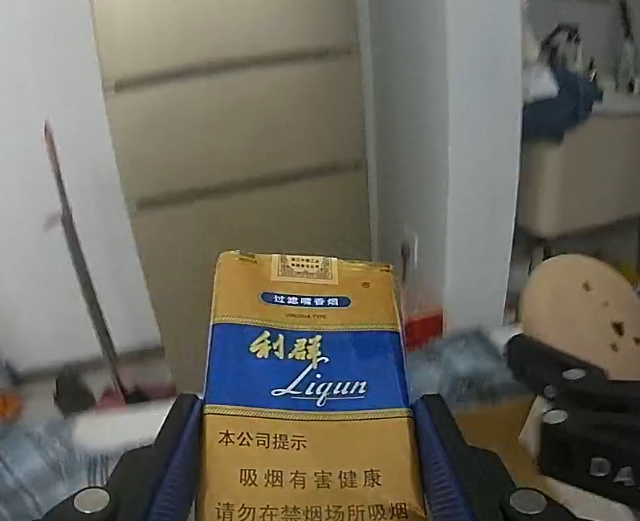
Between pixel (360, 229) and pixel (576, 42), which is nearer the lens?
pixel (360, 229)
Depth reading at pixel (417, 518)? Write numbers in words.
ten centimetres
From the camera, how far is pixel (138, 494)? Write numbers in words.
seven centimetres
how far past pixel (621, 474) is pixel (98, 349), depth-wise
Write numbers in words.
one hundred forty-eight centimetres
Roughly how far is pixel (98, 349) from pixel (576, 42) in the actual scene? Write numbers in words.
two hundred three centimetres
In three-dimensional space, how far apart are pixel (621, 474) and pixel (360, 229)? Write numbers in words.
one hundred three centimetres
Let me know the depth of pixel (576, 245). Write numbers in words.
two hundred eight centimetres
Distance of pixel (576, 245) relative to pixel (417, 518)? Write numbers in words.
two hundred thirty-one centimetres
